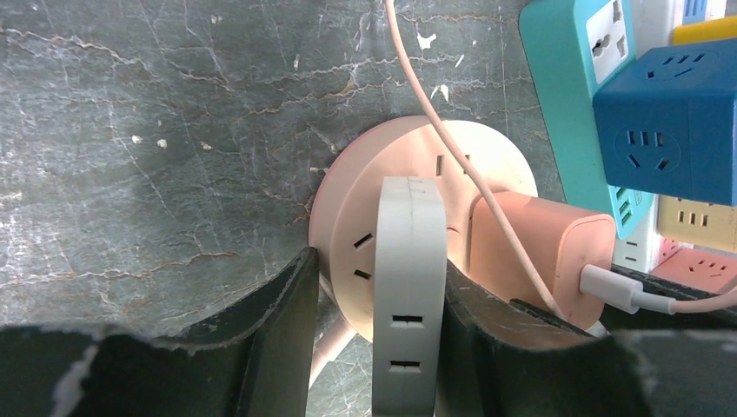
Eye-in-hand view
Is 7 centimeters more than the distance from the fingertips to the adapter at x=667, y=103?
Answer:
No.
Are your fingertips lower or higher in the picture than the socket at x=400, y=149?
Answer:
Lower.
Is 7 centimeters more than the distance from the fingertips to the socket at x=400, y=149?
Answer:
Yes.
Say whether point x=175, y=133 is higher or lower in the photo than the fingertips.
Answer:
Higher.
